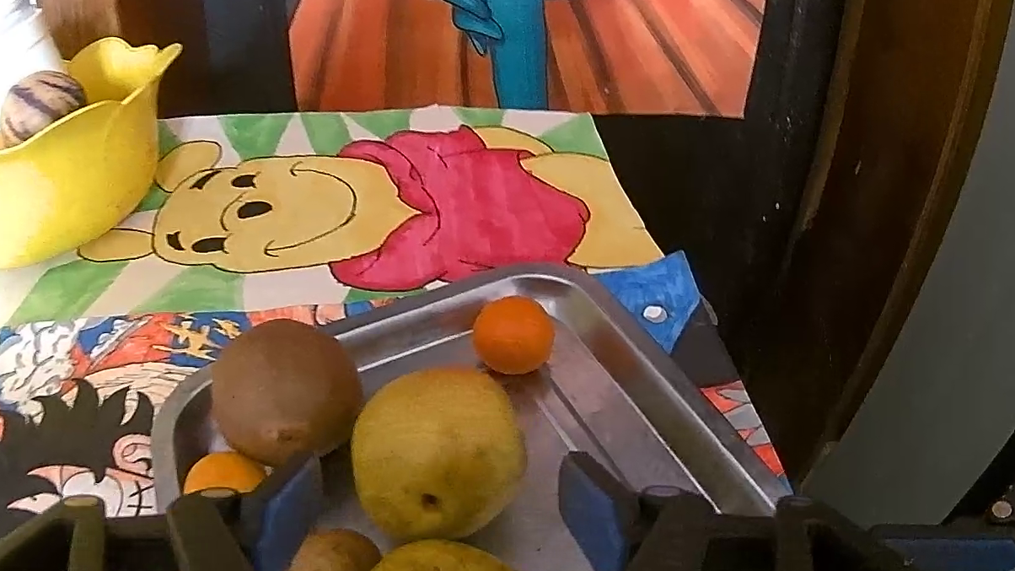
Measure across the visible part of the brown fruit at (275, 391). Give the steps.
Actual size ≈ 5.3 cm
Opposite edges: (213, 408), (357, 371)
Size in pixels = √((357 − 213)² + (408 − 371)²) = 149 px
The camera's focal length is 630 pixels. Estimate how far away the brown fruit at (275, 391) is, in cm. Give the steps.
Depth = focal length × actual size ÷ size in pixels = 630 × 5.3 ÷ 149 = 22.4 cm
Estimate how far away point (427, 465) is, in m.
0.167
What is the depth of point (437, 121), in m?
0.472
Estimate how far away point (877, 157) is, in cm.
64.2
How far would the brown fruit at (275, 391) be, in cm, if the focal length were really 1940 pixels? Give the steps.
Depth = focal length × actual size ÷ size in pixels = 1940 × 5.3 ÷ 149 = 69.0 cm
